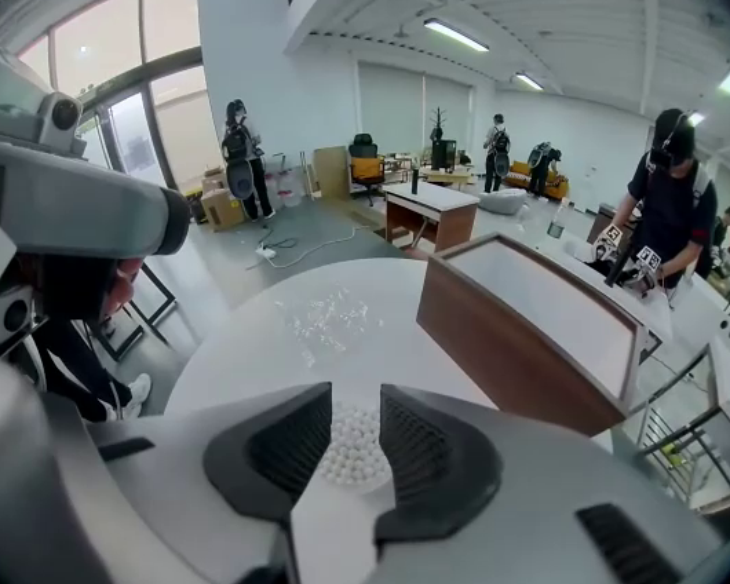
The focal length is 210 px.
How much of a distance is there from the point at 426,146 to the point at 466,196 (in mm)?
3994

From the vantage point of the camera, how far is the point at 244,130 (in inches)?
67.53

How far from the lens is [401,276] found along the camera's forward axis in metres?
0.329

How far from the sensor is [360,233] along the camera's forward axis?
206.9cm

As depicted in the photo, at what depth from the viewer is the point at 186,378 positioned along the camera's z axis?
0.195 metres

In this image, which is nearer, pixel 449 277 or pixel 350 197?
pixel 449 277

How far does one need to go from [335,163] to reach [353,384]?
393.0 cm

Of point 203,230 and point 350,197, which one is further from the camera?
point 350,197

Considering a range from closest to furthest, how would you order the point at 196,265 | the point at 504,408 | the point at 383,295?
1. the point at 504,408
2. the point at 383,295
3. the point at 196,265

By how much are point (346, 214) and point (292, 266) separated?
1.226 meters

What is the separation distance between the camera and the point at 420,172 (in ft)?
12.756

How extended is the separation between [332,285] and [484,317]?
0.217m

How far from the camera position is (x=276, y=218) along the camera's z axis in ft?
8.418

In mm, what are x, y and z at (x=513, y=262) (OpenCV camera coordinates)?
(161, -31, 198)

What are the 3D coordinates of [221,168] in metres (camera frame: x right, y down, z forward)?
(-2.071, -1.772, 2.345)

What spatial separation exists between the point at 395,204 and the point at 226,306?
1.533 metres

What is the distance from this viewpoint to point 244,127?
171.5 centimetres

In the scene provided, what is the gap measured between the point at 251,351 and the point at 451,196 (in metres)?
1.516

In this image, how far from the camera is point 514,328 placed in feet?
0.451

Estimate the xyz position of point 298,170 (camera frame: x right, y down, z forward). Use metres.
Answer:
(-1.050, -1.928, 2.900)

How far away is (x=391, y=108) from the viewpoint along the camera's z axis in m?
3.306

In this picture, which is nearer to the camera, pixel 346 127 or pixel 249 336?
pixel 249 336

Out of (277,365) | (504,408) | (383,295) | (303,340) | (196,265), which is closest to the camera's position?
(504,408)
